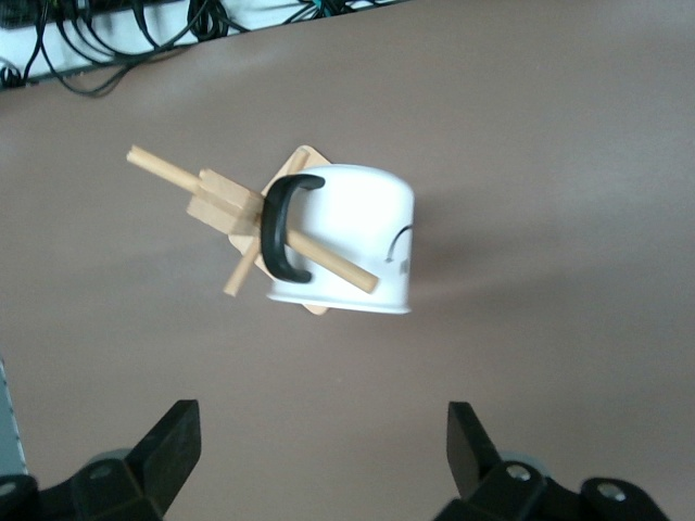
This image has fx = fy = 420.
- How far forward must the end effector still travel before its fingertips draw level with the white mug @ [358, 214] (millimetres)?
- The white mug @ [358, 214]: 102 mm.
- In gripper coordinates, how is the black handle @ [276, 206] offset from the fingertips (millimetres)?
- Head 30 mm to the left, 88 mm up and 73 mm forward.
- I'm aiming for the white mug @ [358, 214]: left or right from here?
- Right, that's it.
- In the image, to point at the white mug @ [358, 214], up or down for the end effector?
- In the picture, up.
